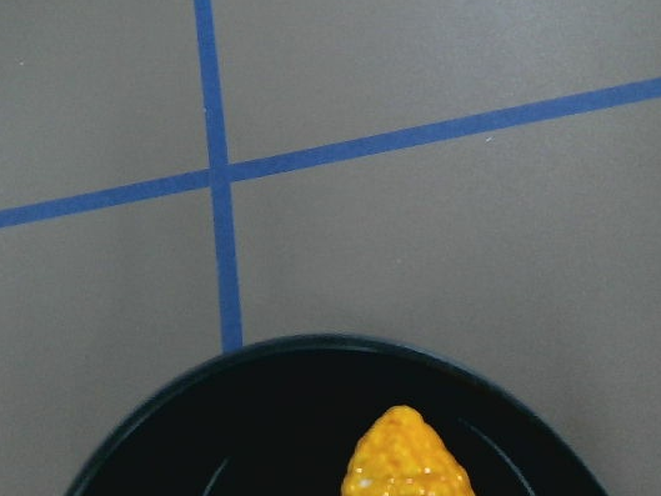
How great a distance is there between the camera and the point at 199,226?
28.7 cm

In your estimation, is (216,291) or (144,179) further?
(144,179)

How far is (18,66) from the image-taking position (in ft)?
1.112

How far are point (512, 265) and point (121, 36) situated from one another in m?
0.248

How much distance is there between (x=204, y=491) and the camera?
0.771 feet

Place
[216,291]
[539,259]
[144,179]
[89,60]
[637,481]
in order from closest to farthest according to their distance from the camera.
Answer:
1. [637,481]
2. [539,259]
3. [216,291]
4. [144,179]
5. [89,60]

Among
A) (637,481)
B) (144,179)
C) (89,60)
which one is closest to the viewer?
(637,481)

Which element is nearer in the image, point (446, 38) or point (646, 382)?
point (646, 382)

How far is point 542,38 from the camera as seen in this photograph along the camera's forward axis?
28.2cm

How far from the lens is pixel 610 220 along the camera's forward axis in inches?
9.86

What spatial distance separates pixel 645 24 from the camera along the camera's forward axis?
274 millimetres

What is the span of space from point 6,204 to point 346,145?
18.3cm

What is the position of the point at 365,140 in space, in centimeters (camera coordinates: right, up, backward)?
(1.7, 5.3, -28.4)

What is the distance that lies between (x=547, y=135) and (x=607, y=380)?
0.114 m

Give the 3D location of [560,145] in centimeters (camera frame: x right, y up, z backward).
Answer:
(10.7, 4.8, -26.4)

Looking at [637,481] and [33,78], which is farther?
[33,78]

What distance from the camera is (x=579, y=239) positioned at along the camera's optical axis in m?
0.251

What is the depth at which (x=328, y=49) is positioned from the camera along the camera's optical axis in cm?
30.3

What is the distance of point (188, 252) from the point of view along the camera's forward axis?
0.284 m

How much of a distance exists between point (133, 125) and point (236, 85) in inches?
2.34

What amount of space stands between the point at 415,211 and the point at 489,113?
61mm

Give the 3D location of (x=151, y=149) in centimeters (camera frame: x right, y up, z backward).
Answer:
(-9.3, 5.1, -30.5)

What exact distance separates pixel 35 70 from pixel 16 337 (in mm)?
153
